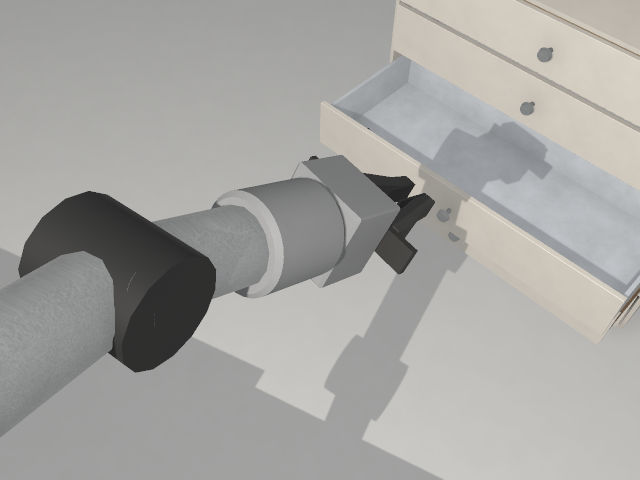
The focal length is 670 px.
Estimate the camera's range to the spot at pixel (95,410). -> 1.45 m
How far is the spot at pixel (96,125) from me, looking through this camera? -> 1.99 m
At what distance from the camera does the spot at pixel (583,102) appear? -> 1.28 m
